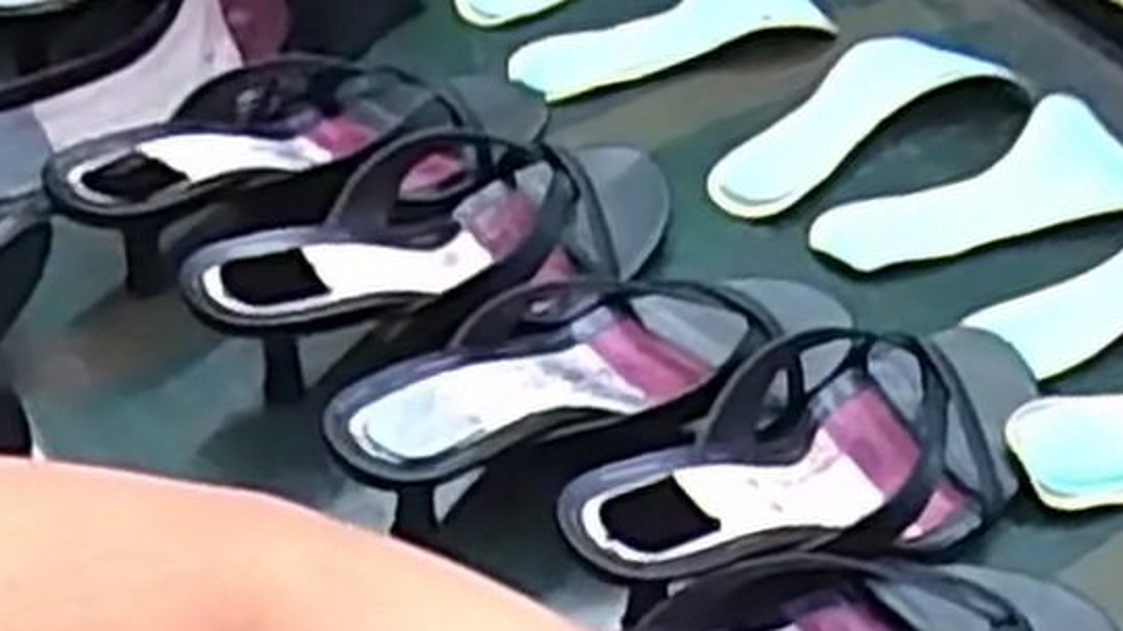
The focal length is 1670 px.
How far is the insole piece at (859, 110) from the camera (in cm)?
82.5
